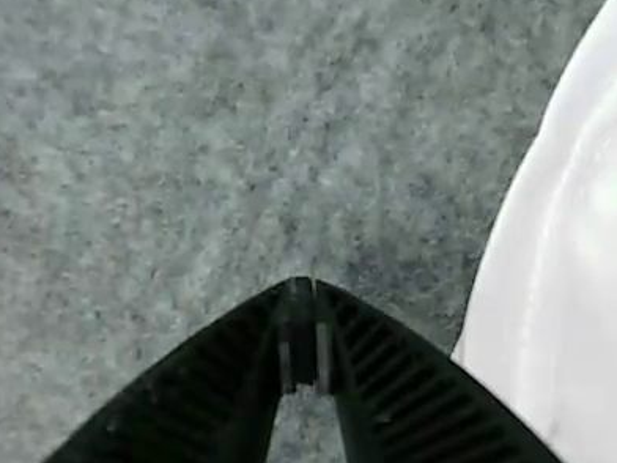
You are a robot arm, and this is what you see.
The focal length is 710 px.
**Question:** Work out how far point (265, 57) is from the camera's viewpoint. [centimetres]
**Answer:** 14.0

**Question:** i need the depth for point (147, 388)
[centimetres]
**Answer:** 10.1

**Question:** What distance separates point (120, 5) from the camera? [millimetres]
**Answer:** 140

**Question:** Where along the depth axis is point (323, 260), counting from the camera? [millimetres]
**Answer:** 145

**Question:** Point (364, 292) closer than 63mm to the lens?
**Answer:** No

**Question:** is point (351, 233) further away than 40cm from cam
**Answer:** No

